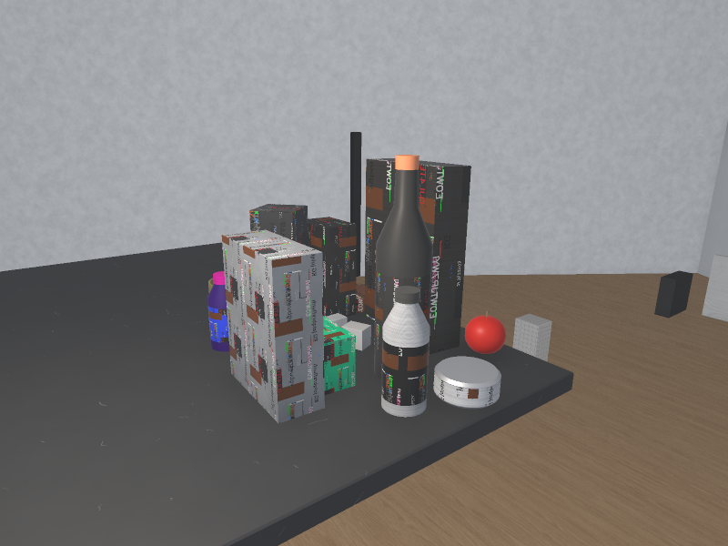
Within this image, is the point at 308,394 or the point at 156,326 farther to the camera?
the point at 156,326

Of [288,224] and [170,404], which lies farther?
[288,224]

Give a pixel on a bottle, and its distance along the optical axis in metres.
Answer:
(405, 356), 0.589 metres

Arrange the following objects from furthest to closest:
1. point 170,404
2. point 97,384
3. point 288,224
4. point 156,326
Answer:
point 156,326 > point 288,224 > point 97,384 > point 170,404

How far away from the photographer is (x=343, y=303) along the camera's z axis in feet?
3.017

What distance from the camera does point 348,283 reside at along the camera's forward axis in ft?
3.003

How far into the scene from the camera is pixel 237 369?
68.8cm

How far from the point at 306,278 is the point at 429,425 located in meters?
0.225

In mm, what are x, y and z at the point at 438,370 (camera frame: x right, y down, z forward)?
(96, 126, 653)

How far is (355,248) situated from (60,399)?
0.498 m

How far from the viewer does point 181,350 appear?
2.572 ft

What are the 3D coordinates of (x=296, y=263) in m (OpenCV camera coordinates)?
(-0.074, -0.010, 0.556)

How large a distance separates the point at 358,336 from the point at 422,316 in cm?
21.0

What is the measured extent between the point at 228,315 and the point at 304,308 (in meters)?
0.156

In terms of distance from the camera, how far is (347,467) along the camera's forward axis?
52.0 centimetres

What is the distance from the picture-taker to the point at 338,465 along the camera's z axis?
523 millimetres

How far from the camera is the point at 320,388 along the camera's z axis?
24.28 inches

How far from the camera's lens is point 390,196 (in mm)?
808

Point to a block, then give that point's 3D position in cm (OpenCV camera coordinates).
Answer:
(360, 334), at (-0.5, 9.5, 78.3)

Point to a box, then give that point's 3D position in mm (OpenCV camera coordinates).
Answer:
[276,321], at (-97, 54, 559)
